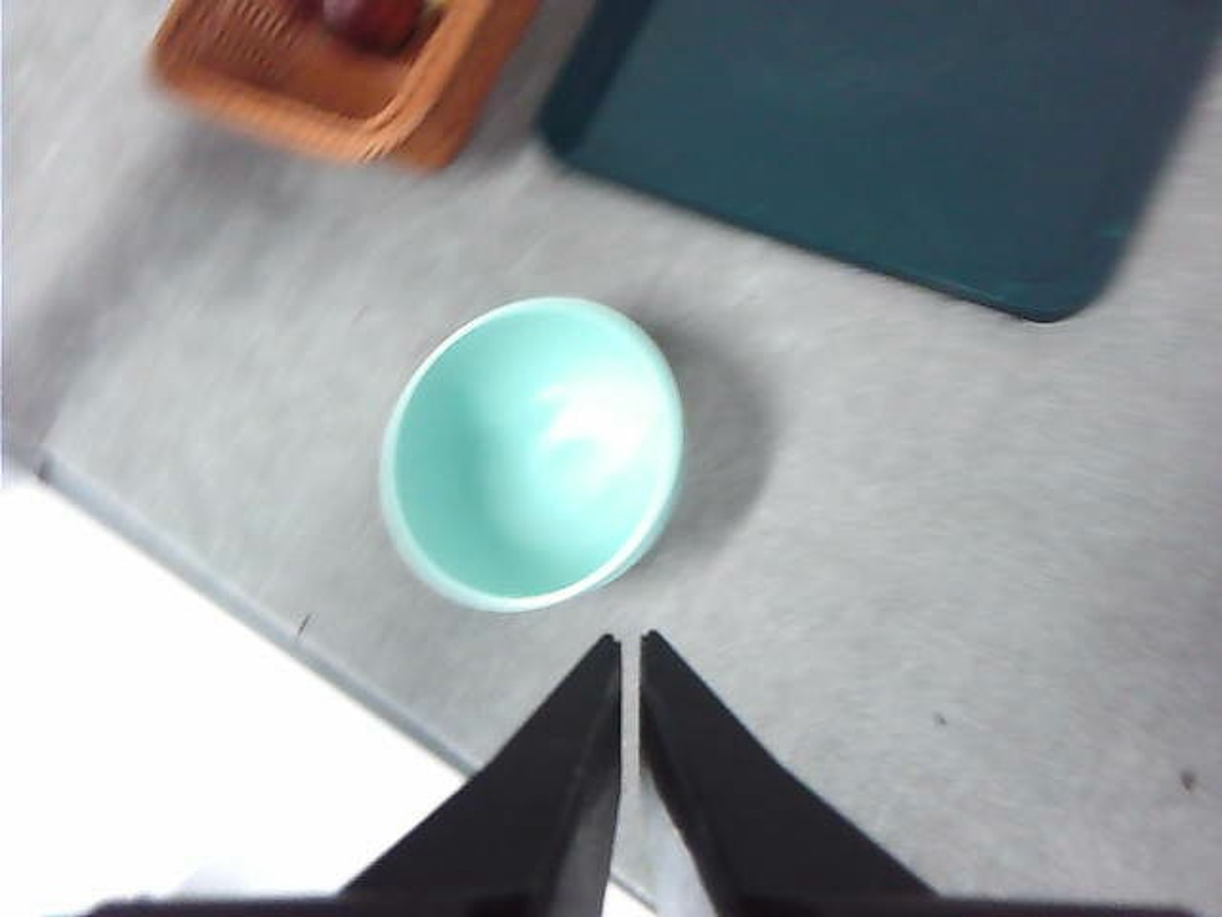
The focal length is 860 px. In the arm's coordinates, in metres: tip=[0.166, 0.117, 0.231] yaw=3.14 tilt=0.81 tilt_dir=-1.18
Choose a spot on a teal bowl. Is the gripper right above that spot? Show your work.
Teal bowl: pixel (531, 453)
Spot straight below the gripper: (843, 737)
Offset right in the picture ~ -0.124 m
Offset up in the picture ~ 0.119 m
Picture right, in the arm's axes = (cos(yaw), sin(yaw)) = (cos(3.14), sin(3.14)) = (-1.000, 0.002)
Picture up, in the arm's axes = (-sin(yaw), cos(yaw)) = (-0.002, -1.000)
Move = offset right * picture right + offset up * picture up = -0.124 * (-1.000, 0.002) + 0.119 * (-0.002, -1.000) = (0.124, -0.119) m
Target = tip + move = (0.166, 0.117) + (0.124, -0.119) = (0.290, -0.002) m
Distance to move = sqrt(0.124**2 + (-0.119)**2) = 0.172 m
Lined up (within 0.02 m)? 0.172 >= 0.02, so no
